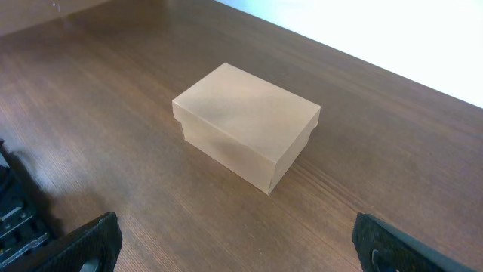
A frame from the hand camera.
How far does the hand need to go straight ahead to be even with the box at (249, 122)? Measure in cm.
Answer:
26.8 cm more.
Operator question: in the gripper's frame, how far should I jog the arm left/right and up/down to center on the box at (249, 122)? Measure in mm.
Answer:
You'd move 13 mm to the right and 63 mm down.
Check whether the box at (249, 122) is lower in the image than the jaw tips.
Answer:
No.
